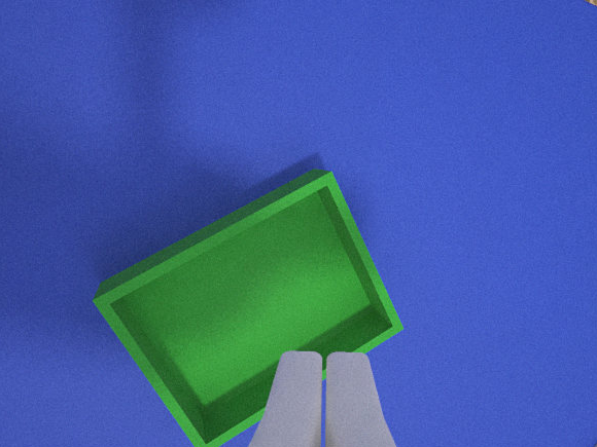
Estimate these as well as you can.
Estimate the camera's range to point x=240, y=41.
6.9 inches

Which is nearer to us in this shot, point x=564, y=205 or the tray @ x=248, y=305?
the tray @ x=248, y=305

Need depth of point x=591, y=33 from the camera.
8.5 inches

Point x=186, y=305 from point x=511, y=37, distance?
7.1 inches

Which is farther out, point x=416, y=310 or point x=186, y=305?
point x=416, y=310

Point x=459, y=19 closer than 10 inches to the lens? Answer yes or no.
yes

